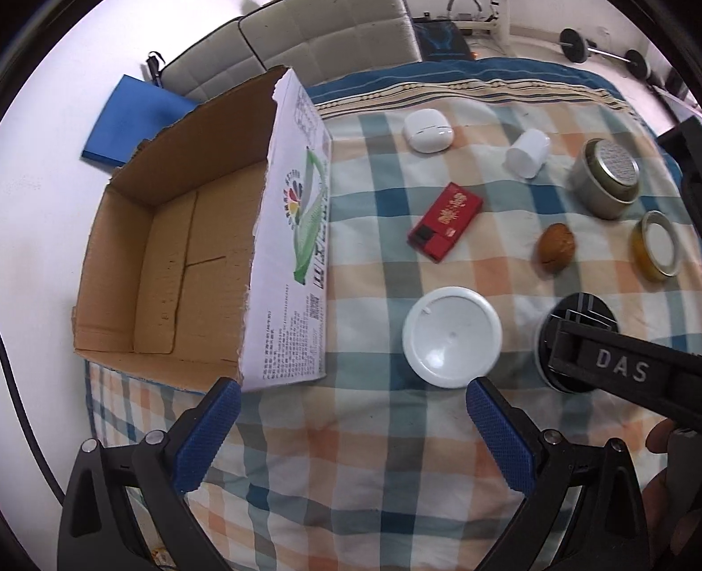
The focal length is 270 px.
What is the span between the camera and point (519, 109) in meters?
0.201

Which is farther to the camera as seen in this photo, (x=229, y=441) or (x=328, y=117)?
(x=328, y=117)

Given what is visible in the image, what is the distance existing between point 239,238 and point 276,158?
0.148 metres

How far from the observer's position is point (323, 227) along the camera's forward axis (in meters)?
0.217

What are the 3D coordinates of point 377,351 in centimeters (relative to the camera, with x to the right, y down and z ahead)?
(2.0, 5.1, 20.5)

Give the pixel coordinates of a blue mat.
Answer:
(137, 121)

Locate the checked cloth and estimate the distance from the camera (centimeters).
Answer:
(351, 464), 18.6 centimeters

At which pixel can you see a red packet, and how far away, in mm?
(445, 221), 206 mm

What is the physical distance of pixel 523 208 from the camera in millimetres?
189

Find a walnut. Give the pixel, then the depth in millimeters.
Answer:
[556, 248], 167 millimeters

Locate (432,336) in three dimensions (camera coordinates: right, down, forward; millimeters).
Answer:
(54, 33, 173)

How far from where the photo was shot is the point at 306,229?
0.608 ft

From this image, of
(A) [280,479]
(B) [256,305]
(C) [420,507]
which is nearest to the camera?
(B) [256,305]

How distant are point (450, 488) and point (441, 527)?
0.137 ft

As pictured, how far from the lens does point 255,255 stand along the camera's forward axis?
0.414 ft

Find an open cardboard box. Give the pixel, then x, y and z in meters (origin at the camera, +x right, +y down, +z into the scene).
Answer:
(173, 246), at (-0.240, -0.056, 0.311)

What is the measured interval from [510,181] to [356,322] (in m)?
0.182

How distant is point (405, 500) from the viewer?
0.165m

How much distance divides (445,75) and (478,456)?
0.382m

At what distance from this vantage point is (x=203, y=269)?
0.919 feet

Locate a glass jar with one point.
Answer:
(657, 246)

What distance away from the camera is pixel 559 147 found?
0.182 metres

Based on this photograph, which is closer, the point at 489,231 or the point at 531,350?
the point at 531,350
